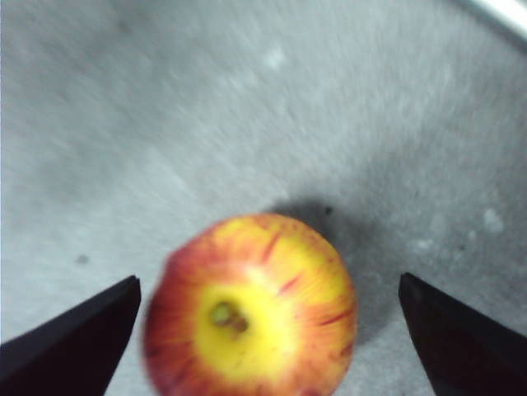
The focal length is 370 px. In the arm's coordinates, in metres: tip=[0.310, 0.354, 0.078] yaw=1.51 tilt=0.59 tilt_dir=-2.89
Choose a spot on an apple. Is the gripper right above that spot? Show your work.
Apple: pixel (251, 309)
Spot straight below the gripper: (273, 286)
Error right in the image ≈ -0.002 m
Error up in the image ≈ -0.005 m
Image right, in the arm's axes = (cos(yaw), sin(yaw)) = (cos(1.51), sin(1.51)) = (0.061, 0.998)
Image up, in the arm's axes = (-sin(yaw), cos(yaw)) = (-0.998, 0.061)
Move = error right × image right + error up × image up = -0.002 × (0.061, 0.998) + (-0.005) × (-0.998, 0.061) = (0.005, -0.002) m
Goal = tip + move = (0.310, 0.354) + (0.005, -0.002) = (0.315, 0.352) m
Length of the move = √(0.005² + (-0.002)²) = 0.005 m
Lined up (within 0.02 m)? 0.005 < 0.02, so yes
